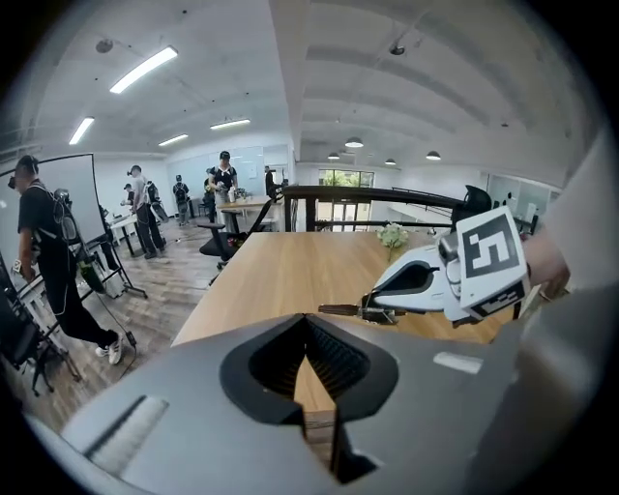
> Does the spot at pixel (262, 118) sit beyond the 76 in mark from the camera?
yes
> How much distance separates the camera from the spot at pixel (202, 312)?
12.4 in
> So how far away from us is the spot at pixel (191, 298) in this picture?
52.7 in
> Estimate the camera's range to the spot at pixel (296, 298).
15.3 in
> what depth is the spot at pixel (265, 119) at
155.7 in
